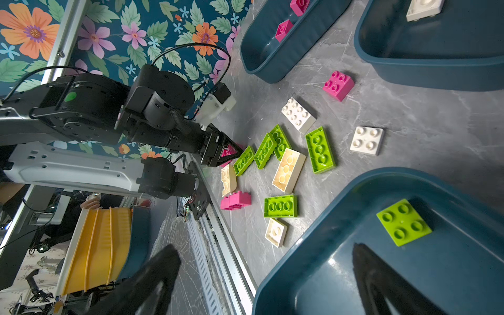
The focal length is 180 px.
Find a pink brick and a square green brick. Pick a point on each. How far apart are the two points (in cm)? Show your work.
Pink brick: pixel (340, 83), depth ≈ 26.3 cm
Square green brick: pixel (401, 220), depth ≈ 17.1 cm
Gap across the image ≈ 15.9 cm
Depth gap = 26.3 − 17.1 = 9.2 cm
Straight-line distance = √(gap across the image² + depth gap²) = √(15.9² + 9.2²) = 18.4 cm
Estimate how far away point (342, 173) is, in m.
0.24
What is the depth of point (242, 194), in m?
0.35
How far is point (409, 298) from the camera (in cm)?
6.1
